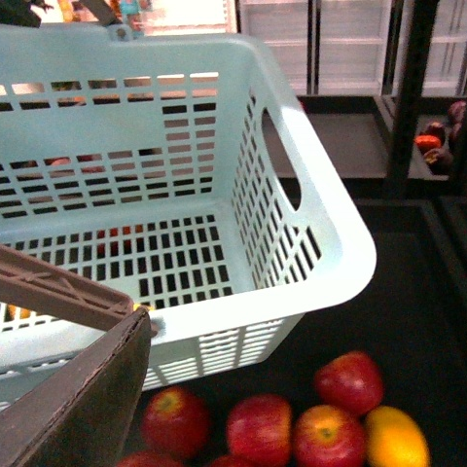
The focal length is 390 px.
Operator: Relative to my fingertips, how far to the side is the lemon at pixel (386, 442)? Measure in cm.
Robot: The lateral offset of the lemon at pixel (386, 442) from the gripper fingertips is 10.0 cm right.
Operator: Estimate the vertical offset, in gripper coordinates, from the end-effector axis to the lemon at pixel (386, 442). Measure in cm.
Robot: In the gripper's frame, the vertical correction needed to align with the lemon at pixel (386, 442) is 29.7 cm down.
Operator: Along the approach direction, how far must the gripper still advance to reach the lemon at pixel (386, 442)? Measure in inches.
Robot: The approach-axis offset between the TCP and the lemon at pixel (386, 442) is 6.1 in.
